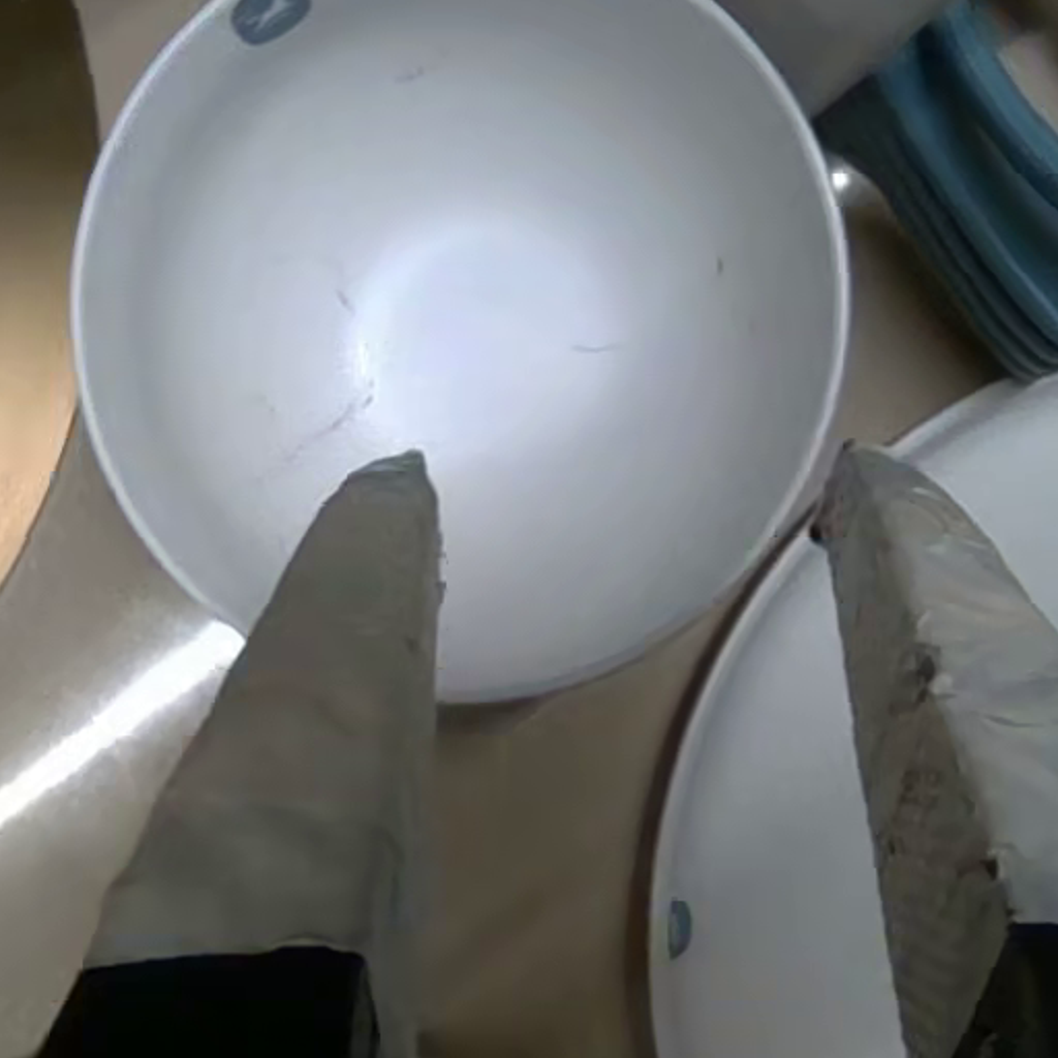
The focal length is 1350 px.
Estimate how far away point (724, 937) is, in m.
0.26
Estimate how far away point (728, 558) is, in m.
0.20
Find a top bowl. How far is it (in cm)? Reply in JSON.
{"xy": [459, 222], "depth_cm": 22.8}
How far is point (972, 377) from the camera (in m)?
0.28
